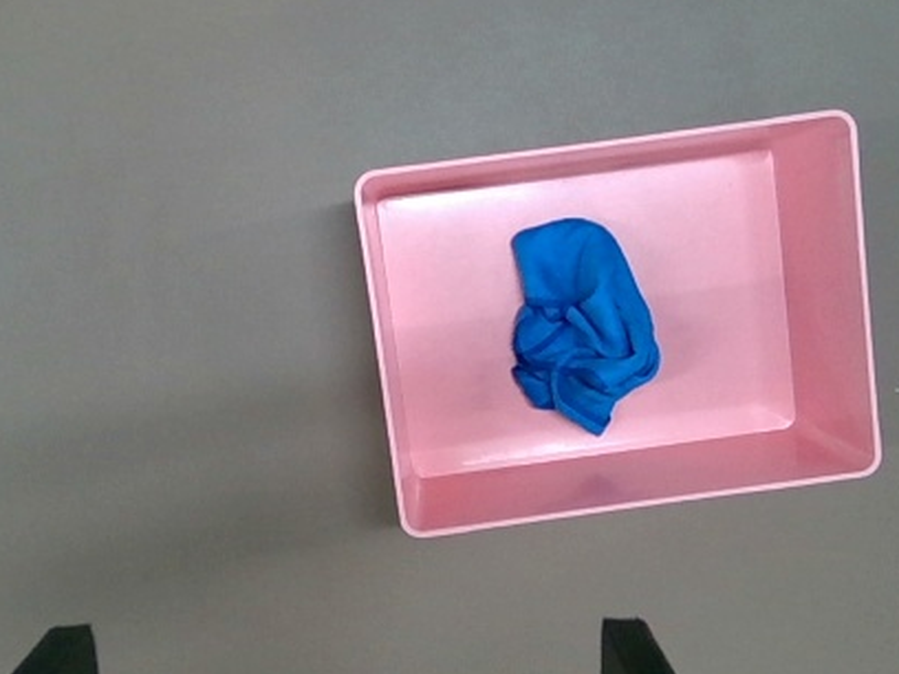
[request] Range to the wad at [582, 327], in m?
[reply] Around 0.607 meters.
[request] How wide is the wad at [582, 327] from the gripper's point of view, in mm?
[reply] 100 millimeters
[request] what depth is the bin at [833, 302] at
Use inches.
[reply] The depth is 22.9 inches.
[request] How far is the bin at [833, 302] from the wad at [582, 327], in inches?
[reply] The distance is about 6.7 inches.
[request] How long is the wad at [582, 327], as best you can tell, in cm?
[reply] Probably 15.6 centimeters.
